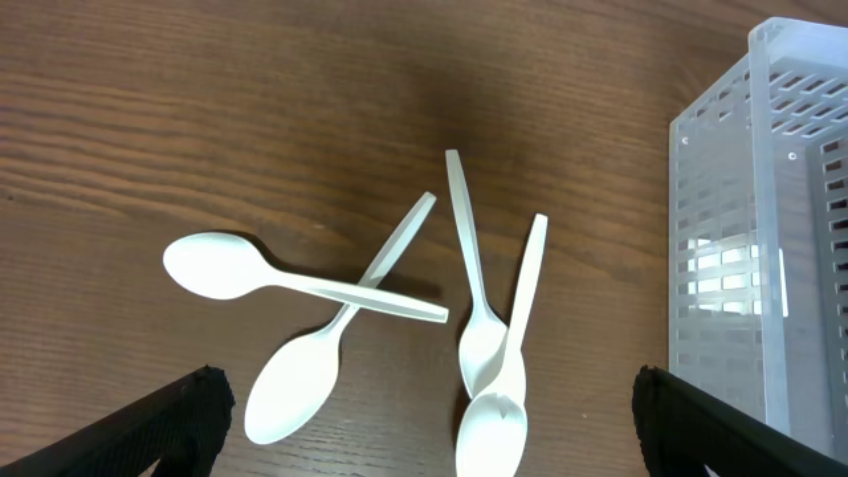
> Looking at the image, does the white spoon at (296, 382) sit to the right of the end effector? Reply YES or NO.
NO
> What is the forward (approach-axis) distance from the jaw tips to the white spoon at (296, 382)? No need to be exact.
Still 4 inches.
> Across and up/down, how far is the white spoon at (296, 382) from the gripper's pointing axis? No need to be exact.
You'd move 3 inches to the left and 4 inches down.
